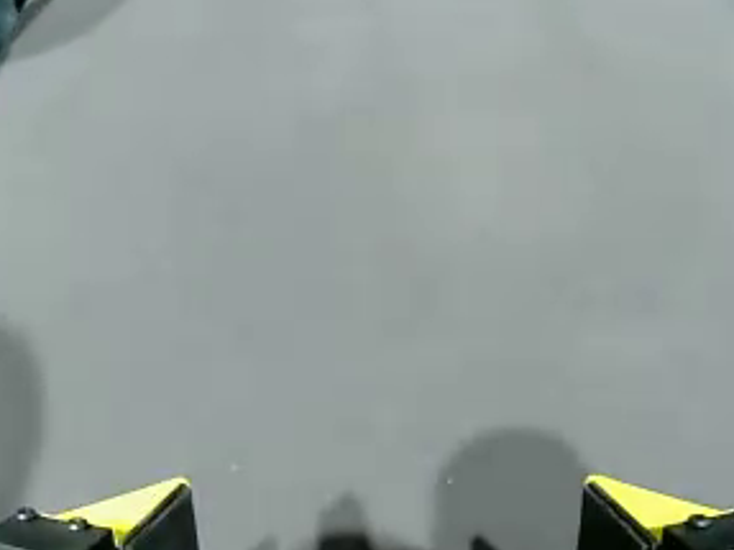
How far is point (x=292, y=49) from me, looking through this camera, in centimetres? About 36.9 cm.
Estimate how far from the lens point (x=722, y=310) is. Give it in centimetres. About 24.8 cm.
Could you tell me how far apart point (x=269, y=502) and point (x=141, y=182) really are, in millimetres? About 212 mm.
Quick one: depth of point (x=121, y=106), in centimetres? About 36.2 cm.
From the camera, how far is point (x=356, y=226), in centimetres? About 29.2 cm.
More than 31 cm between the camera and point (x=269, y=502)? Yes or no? No.
